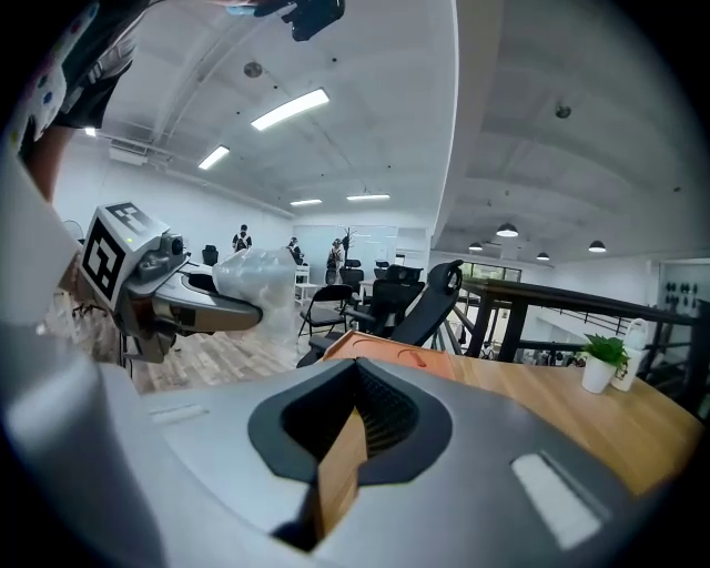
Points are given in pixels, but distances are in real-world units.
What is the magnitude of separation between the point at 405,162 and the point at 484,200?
8.644ft

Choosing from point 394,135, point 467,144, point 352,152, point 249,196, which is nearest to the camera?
point 467,144

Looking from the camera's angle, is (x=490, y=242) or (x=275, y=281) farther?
(x=490, y=242)

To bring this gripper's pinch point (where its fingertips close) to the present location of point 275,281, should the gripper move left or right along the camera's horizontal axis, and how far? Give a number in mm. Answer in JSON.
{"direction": "left", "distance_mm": 71}

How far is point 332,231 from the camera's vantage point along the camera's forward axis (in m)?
5.551

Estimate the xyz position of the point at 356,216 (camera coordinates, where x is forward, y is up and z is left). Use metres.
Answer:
(5.364, 2.099, -0.050)

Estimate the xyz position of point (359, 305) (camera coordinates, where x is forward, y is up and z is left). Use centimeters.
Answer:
(195.3, -30.2, -5.7)

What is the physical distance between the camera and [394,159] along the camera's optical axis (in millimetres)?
3503

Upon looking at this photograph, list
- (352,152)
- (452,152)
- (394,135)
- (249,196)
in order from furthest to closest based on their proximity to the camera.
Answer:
(249,196)
(352,152)
(394,135)
(452,152)

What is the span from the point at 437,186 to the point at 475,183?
1105mm

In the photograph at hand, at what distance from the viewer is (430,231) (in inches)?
187.57

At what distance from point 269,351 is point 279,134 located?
13.805 ft

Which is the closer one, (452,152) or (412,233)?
(452,152)

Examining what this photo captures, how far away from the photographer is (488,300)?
0.551m

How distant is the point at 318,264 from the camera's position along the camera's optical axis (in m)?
5.666

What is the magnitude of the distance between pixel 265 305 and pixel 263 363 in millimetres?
1726

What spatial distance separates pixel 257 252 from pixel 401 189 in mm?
5697

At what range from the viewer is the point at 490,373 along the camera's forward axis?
1.188 ft

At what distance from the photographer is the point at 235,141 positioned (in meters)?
2.781

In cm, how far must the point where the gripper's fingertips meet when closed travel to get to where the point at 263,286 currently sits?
10.7

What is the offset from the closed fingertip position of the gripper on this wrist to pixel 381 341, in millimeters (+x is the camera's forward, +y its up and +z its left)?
(299, -101, -72)

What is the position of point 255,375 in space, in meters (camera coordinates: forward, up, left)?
(1.252, -0.855, 0.888)

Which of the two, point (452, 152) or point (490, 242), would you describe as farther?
point (490, 242)

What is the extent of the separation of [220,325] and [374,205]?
568.3 centimetres

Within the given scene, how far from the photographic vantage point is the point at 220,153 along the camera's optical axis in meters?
2.199

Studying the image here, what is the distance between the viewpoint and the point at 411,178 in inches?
163.30

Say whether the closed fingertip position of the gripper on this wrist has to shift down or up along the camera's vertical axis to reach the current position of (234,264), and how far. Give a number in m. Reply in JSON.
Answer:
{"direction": "up", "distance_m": 0.069}
